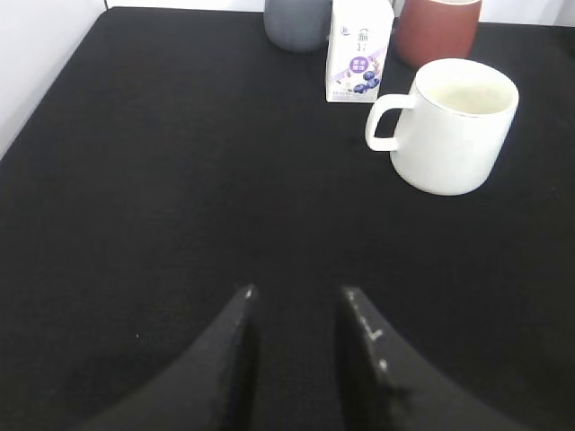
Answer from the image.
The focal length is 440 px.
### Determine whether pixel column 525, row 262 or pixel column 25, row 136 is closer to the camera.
pixel column 525, row 262

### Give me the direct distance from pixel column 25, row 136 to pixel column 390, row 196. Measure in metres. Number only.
0.344

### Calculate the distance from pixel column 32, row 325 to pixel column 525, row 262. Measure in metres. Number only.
0.356

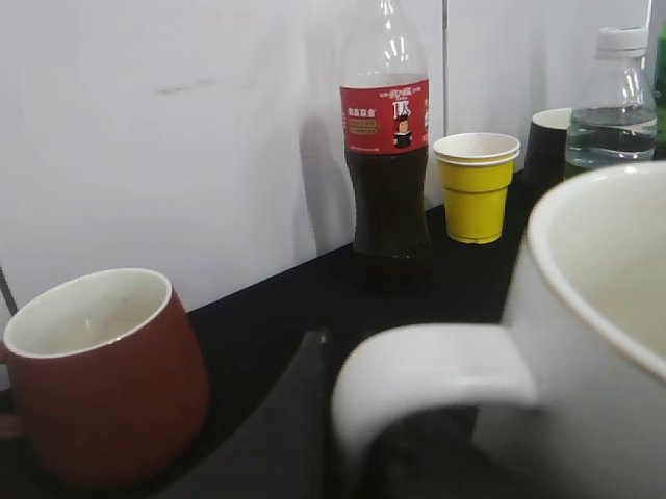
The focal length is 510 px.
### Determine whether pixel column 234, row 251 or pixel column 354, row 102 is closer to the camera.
pixel column 354, row 102

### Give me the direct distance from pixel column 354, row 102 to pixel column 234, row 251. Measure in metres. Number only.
0.150

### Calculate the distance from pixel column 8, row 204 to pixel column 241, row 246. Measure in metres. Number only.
0.159

